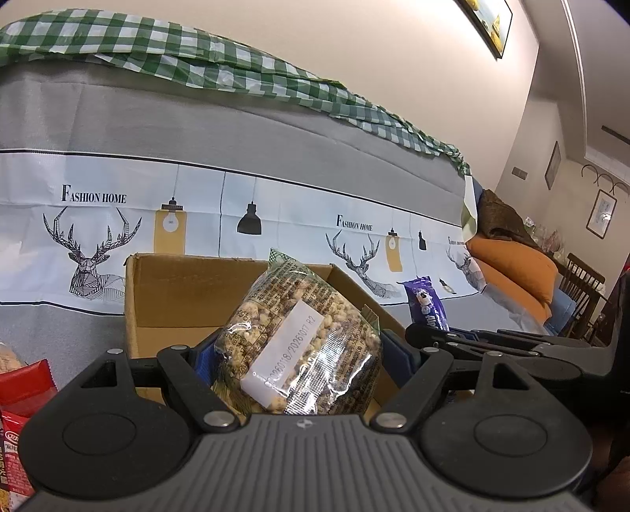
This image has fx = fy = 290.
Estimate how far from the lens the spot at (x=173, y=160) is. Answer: about 481 millimetres
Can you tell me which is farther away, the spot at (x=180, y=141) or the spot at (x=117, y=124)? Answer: the spot at (x=180, y=141)
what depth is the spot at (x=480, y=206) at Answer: about 1260 millimetres
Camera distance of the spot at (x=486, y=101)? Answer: about 1191 millimetres
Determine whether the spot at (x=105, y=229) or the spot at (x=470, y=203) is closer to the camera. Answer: the spot at (x=105, y=229)
